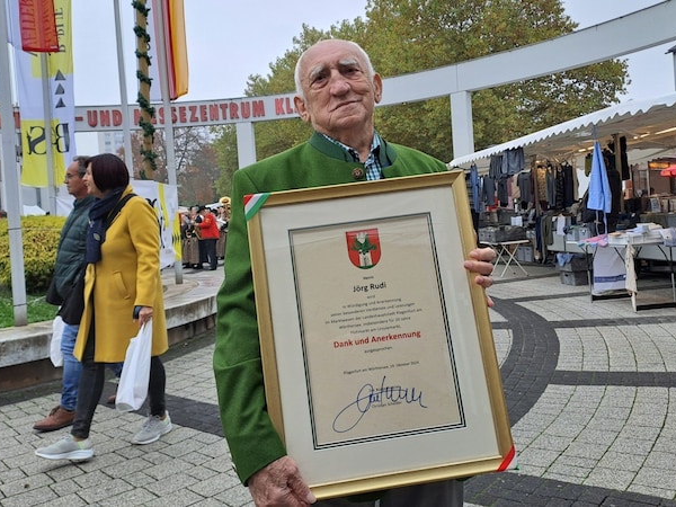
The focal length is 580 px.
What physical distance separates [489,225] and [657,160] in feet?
26.7

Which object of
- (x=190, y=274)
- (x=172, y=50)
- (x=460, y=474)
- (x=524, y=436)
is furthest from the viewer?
(x=190, y=274)

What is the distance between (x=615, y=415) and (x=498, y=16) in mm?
22432

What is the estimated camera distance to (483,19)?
23.2m

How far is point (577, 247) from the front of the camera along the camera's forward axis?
34.3 ft

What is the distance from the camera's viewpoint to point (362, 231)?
1417 mm

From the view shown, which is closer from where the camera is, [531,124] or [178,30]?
[178,30]

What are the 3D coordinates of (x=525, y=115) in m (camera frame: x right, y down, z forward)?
(7.74, -5.69, 23.80)

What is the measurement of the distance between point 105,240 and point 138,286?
1.22 ft

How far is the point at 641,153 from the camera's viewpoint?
17.1 m

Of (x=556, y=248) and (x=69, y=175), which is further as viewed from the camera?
(x=556, y=248)

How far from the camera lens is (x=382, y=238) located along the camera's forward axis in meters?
1.43

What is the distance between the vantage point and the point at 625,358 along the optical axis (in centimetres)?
533

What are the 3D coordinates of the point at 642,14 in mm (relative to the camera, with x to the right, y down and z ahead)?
(7730, -6072, 14584)

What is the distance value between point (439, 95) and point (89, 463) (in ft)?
57.0

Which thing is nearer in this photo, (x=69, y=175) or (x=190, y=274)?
(x=69, y=175)

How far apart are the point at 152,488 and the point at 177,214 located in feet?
22.6

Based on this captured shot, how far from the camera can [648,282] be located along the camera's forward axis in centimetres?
1022

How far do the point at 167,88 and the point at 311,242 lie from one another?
10.1m

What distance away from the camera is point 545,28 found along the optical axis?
976 inches

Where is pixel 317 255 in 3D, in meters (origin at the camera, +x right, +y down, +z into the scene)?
(-0.05, 0.00, 1.40)

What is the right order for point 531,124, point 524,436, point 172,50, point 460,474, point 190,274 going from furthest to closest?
point 531,124 > point 190,274 > point 172,50 > point 524,436 > point 460,474

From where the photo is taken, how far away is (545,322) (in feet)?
24.0
